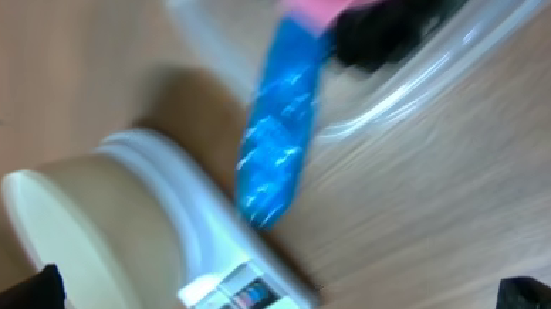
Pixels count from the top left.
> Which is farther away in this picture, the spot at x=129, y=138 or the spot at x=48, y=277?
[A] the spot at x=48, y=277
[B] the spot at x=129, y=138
[B]
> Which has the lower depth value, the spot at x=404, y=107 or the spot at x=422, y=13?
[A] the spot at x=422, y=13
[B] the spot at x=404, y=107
[A]
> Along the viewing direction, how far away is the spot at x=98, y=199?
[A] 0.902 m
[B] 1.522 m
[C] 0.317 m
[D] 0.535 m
[C]
